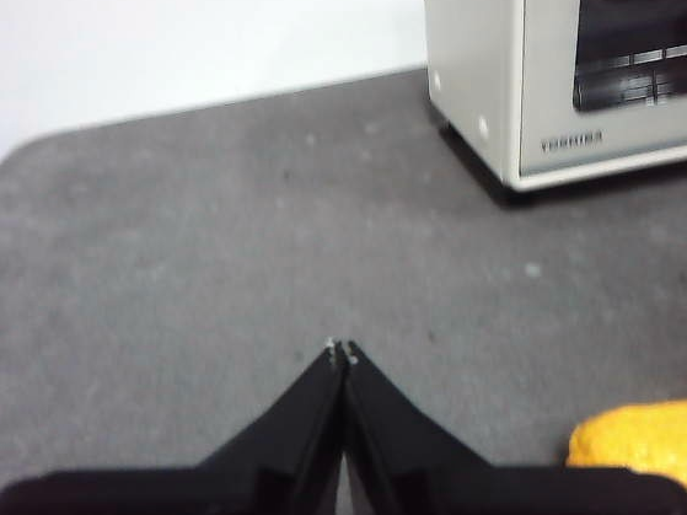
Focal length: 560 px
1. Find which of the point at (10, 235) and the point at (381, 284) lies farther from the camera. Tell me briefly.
The point at (10, 235) is deeper.
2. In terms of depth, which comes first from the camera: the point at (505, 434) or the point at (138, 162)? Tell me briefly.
The point at (505, 434).
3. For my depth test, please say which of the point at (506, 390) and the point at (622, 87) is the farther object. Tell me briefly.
The point at (622, 87) is the farther one.
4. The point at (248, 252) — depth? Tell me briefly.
Roughly 40.7 centimetres.
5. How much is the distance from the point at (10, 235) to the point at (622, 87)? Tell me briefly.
Around 48.9 centimetres.
